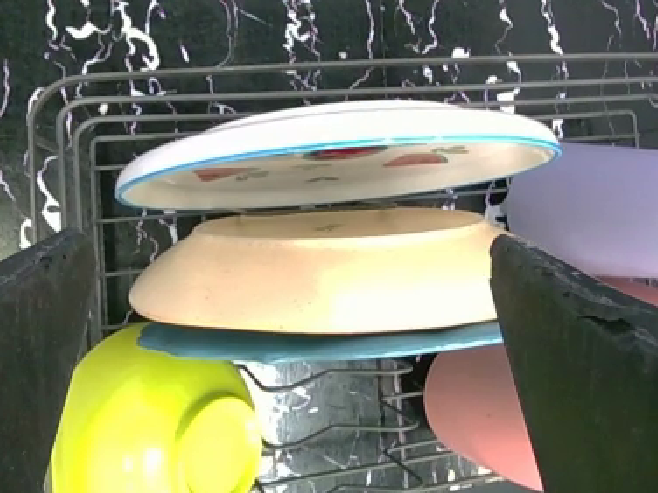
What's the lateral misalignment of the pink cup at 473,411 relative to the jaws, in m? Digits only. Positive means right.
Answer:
+0.092
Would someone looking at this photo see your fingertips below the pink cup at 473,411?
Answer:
No.
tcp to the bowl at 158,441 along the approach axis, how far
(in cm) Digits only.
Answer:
1.5
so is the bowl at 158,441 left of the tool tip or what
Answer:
Yes.
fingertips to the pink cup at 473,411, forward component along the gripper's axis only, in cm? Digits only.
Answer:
5.1
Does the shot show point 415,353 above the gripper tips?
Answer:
No.
